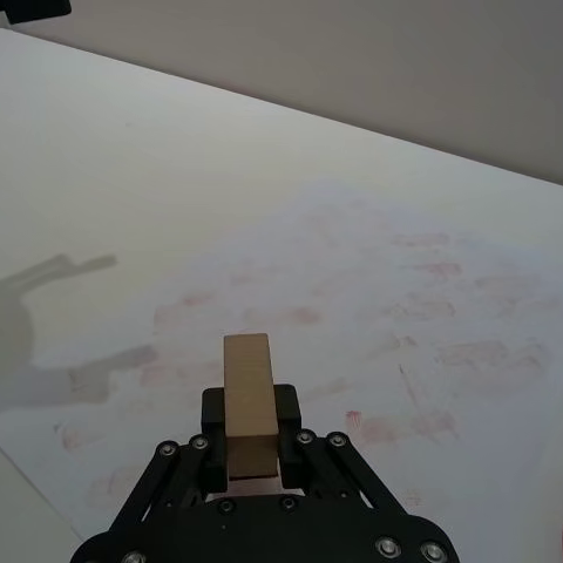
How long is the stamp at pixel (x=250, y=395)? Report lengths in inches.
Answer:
~2 inches
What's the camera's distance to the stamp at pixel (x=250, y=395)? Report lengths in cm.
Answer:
~17 centimetres
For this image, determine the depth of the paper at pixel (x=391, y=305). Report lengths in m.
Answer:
~0.27 metres
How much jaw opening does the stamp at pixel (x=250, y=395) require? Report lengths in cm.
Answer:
~2 centimetres
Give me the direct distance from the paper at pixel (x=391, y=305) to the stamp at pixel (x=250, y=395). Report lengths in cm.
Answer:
~14 centimetres
